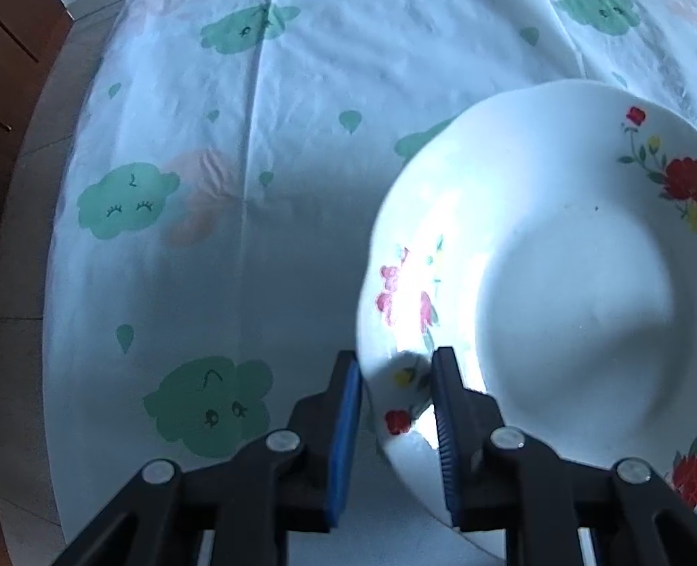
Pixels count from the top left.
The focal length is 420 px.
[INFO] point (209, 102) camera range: 211 millimeters.
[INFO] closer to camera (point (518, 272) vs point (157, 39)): Point (518, 272).
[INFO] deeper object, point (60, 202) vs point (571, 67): Point (60, 202).
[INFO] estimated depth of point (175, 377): 179 millimeters.
